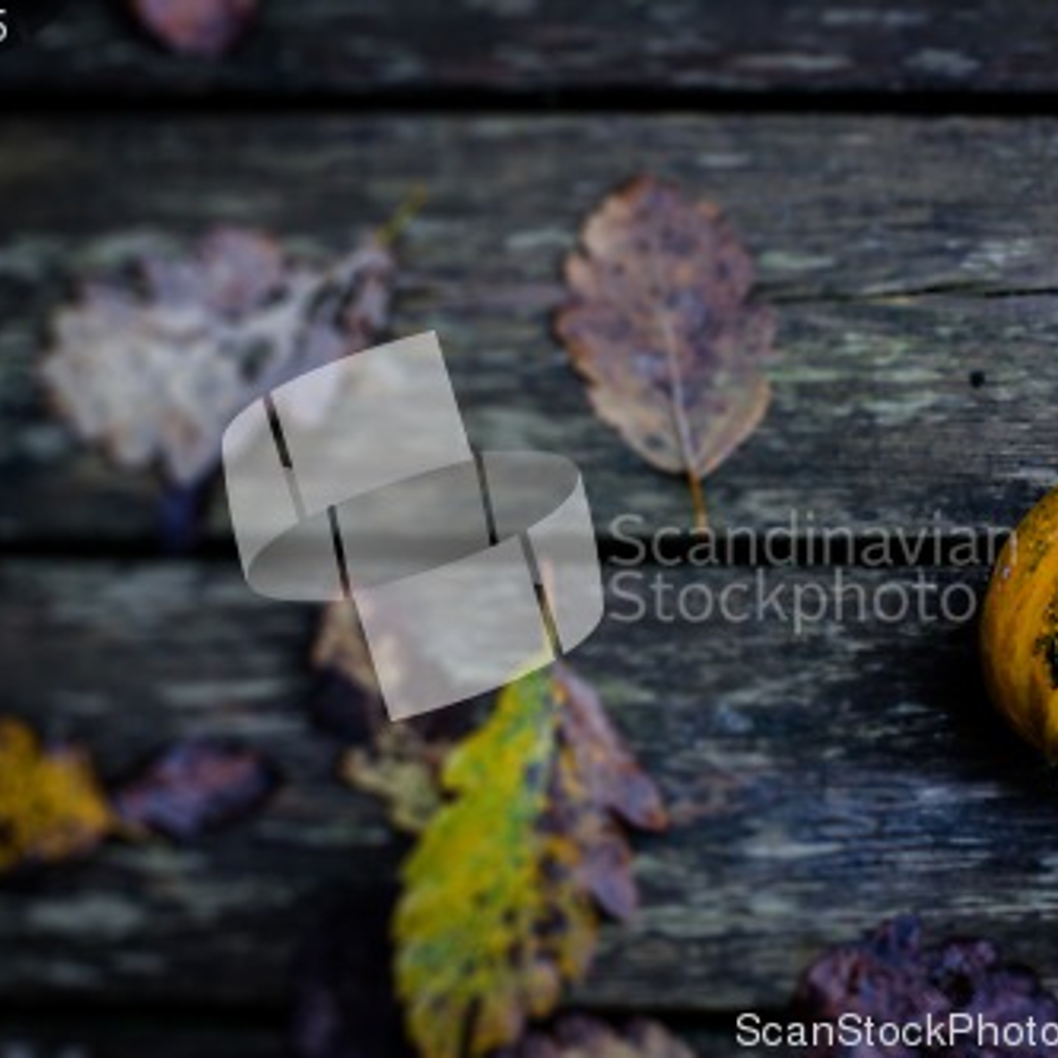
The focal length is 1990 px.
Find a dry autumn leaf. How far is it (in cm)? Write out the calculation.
Position in the image: (516, 868)
Endpoints: (443, 1056), (583, 684)
Span in the image = sqrt((583 - 443)^2 + (1056 - 684)^2) = 397 px
True span: about 9.9 cm
Depth = focal length * true span / span in the image = 1990 * 9.9 / 397 = 49.6 cm
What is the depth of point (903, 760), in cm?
49.8
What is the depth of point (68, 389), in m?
0.51
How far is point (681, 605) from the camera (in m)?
0.50
